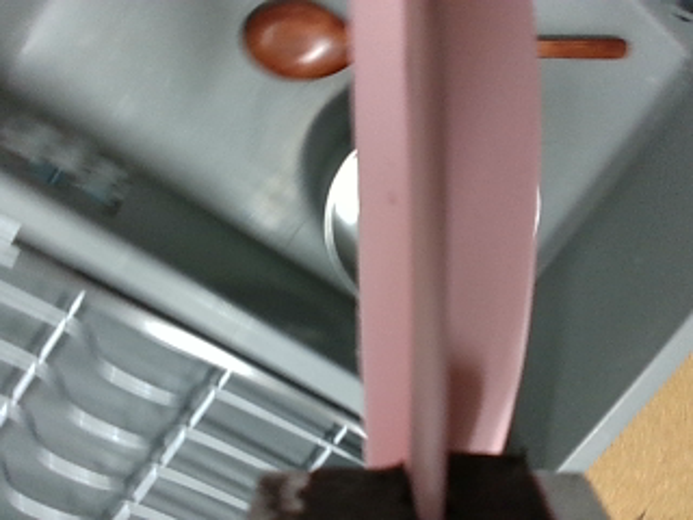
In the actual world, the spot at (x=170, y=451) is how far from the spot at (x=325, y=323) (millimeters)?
About 136 mm, straight-line.
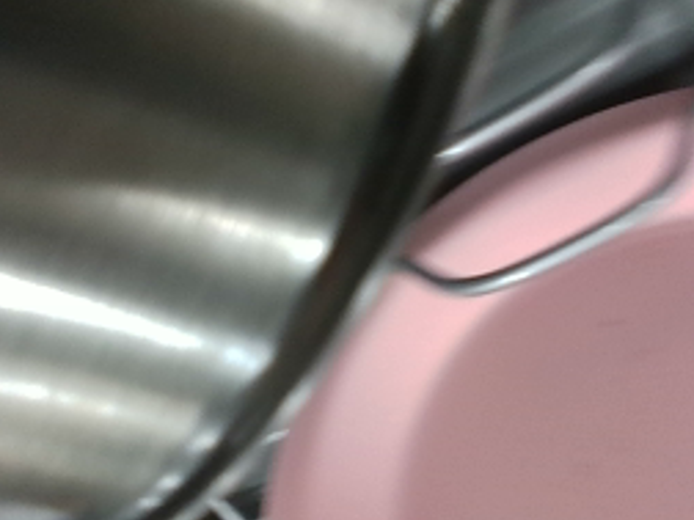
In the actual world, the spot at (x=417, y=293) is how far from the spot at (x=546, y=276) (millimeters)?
About 29 mm, straight-line.
